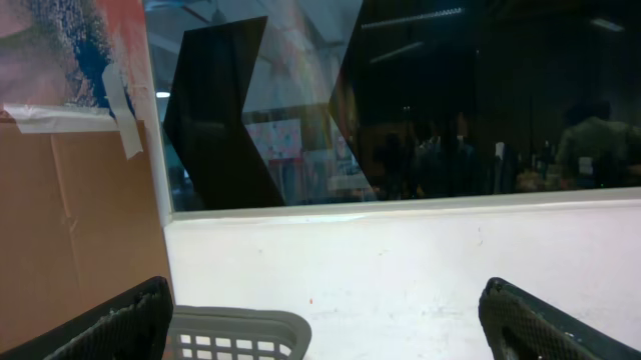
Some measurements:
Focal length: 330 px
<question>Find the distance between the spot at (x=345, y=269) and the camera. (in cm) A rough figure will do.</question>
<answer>69 centimetres, roughly.</answer>
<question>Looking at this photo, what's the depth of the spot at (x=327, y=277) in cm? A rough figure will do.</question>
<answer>70 centimetres from the camera.</answer>
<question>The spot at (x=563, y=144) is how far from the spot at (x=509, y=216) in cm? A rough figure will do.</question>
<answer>17 centimetres</answer>
